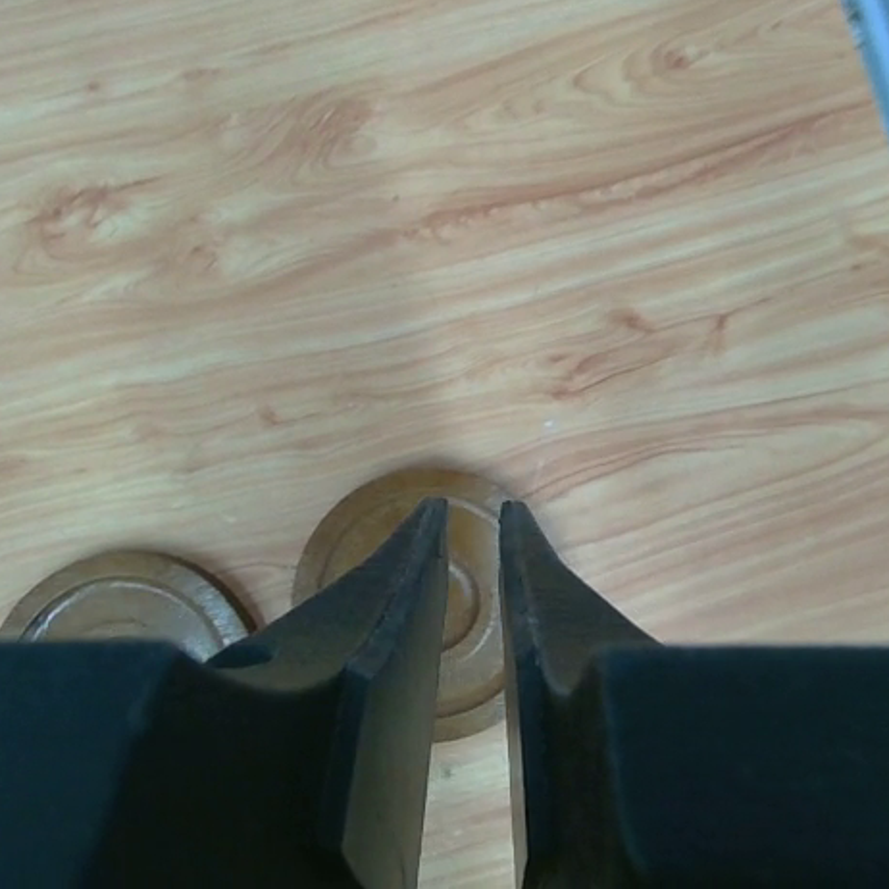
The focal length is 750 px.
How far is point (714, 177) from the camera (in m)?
0.335
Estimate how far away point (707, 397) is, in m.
0.325
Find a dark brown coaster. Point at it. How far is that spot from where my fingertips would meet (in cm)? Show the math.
Where the fingertips would meet: pixel (472, 520), depth ~ 14.9 cm
Dark brown coaster: pixel (114, 595), depth ~ 30.0 cm
Forward = object depth - fingertip depth = 30.0 - 14.9 = 15.1 cm
Right of the fingertips ~ -15.1 cm
Down from the fingertips ~ 5.0 cm
Total distance = sqrt(forward**2 + right**2 + down**2) = sqrt(15.1**2 + (-15.1)**2 + 5.0**2) = 21.9 cm
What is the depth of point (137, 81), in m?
0.332
